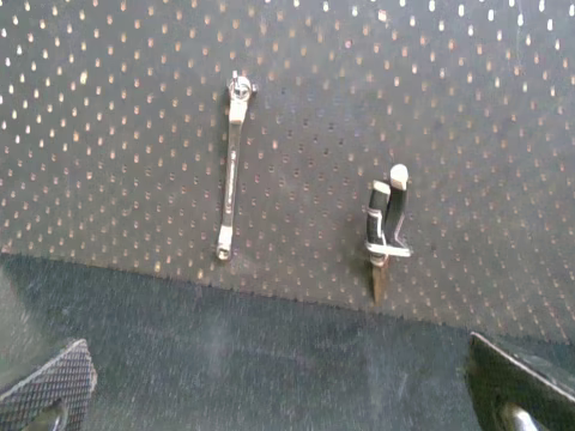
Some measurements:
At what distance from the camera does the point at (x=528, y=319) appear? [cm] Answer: Depth: 47.4 cm.
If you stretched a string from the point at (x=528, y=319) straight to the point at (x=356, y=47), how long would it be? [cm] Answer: About 37.6 cm apart.
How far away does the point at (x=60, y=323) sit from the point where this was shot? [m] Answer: Somewhere near 0.384 m.
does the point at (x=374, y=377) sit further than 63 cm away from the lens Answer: No.
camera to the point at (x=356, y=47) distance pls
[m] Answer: Its depth is about 0.353 m.
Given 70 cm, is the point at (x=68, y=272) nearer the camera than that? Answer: Yes.
